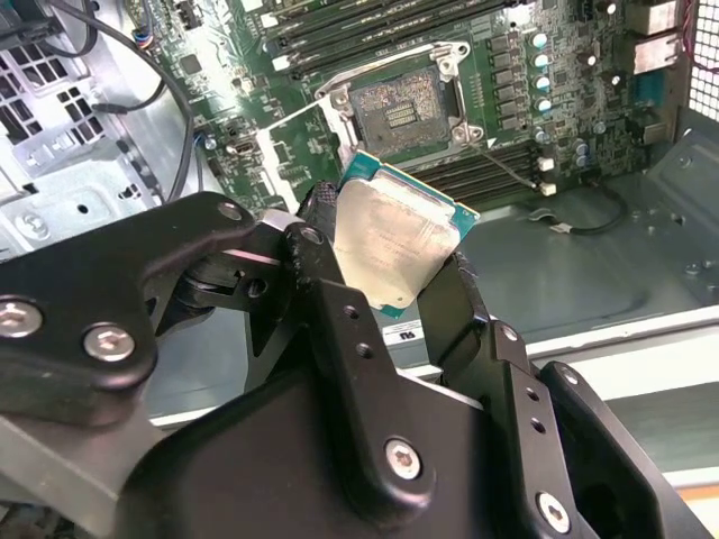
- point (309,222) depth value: 133 mm
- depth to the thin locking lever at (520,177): 322 mm
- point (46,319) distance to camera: 59 mm
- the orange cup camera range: not in this picture
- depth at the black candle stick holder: not found
